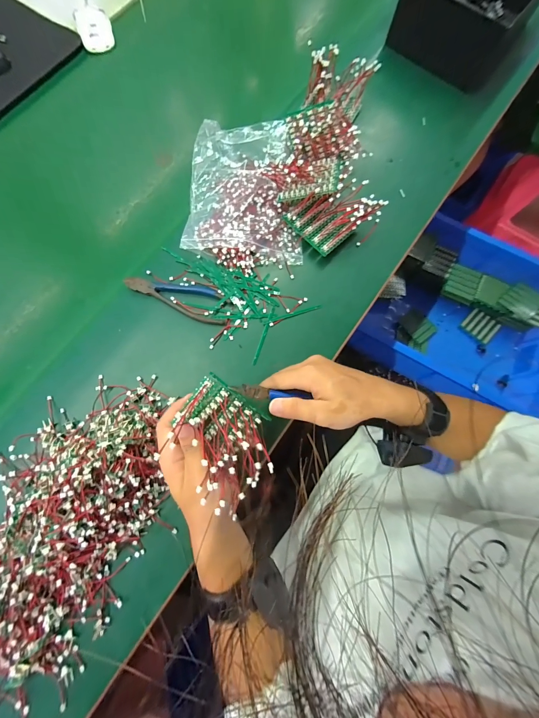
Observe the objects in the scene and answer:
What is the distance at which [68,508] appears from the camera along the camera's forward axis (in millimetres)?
290

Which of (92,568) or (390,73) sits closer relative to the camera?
(92,568)

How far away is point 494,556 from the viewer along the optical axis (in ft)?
0.78

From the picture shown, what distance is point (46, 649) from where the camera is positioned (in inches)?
12.02

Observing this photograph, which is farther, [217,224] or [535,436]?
[217,224]

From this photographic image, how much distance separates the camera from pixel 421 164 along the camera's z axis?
472 mm

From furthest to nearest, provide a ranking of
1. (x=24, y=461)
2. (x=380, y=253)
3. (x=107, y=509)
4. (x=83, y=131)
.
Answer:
(x=83, y=131) > (x=380, y=253) > (x=24, y=461) > (x=107, y=509)

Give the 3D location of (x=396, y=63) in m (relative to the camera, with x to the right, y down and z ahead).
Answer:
(0.225, -0.522, 0.504)

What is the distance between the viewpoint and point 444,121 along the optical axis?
487 millimetres

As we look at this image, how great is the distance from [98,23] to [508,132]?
1.44 m

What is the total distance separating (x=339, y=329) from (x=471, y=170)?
1.04 meters

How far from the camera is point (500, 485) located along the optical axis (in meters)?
0.28

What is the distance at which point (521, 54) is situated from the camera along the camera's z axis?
1.741ft

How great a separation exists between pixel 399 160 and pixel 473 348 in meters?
0.57

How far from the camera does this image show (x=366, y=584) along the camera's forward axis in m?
0.31

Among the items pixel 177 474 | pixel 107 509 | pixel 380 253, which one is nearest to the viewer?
pixel 177 474

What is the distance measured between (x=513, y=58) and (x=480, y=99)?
0.14m

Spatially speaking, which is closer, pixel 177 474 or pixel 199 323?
pixel 177 474

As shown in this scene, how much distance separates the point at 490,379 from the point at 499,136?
1.10 metres

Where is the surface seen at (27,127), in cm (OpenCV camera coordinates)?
(-45.2, -43.3, 53.3)

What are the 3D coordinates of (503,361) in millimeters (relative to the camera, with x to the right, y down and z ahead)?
(636, 7, 775)

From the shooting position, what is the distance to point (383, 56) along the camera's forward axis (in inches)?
19.96

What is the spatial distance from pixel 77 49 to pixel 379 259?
671 millimetres
